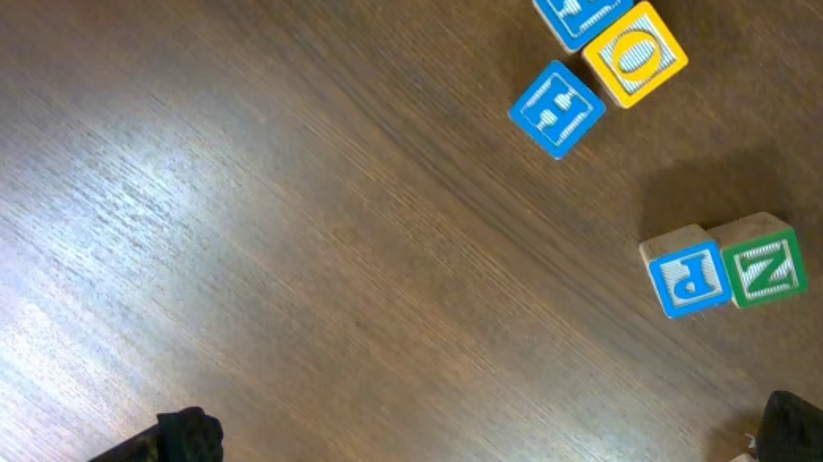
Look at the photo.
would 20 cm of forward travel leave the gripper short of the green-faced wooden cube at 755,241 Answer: no
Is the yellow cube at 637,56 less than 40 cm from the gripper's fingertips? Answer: yes
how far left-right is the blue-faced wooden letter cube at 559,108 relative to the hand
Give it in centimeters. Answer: right 3.6
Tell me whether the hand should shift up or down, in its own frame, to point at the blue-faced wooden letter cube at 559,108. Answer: up
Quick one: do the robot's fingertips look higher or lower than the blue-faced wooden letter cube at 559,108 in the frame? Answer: lower
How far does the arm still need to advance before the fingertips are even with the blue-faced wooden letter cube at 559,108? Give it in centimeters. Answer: 14.9
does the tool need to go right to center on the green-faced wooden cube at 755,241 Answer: yes
